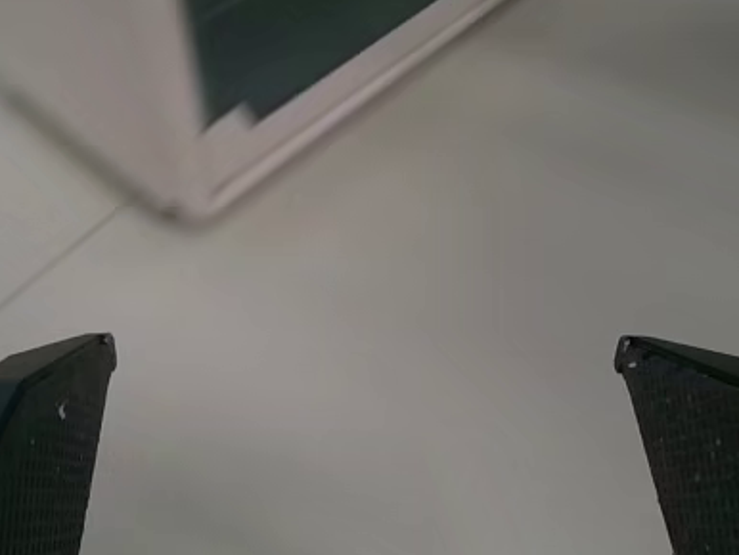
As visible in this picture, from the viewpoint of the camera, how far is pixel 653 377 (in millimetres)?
97

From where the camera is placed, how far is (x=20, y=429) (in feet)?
0.228

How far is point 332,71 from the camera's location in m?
0.321

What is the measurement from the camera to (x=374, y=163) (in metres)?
0.336

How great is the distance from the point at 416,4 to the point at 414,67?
0.110 ft

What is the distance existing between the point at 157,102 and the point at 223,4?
1.61 inches

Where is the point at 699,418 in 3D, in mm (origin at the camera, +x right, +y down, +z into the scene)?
(37, 16, 87)

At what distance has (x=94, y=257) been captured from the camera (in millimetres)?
305

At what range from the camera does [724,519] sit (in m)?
0.081

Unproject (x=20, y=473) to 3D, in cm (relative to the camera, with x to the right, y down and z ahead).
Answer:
(-3.3, 1.9, 6.9)

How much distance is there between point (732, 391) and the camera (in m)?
0.081

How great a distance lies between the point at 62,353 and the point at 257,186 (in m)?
0.246

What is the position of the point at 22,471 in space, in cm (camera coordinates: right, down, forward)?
(-3.3, 1.9, 6.9)

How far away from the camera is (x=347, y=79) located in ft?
1.089

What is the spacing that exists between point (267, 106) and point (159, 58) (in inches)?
2.33

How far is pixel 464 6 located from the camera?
372mm
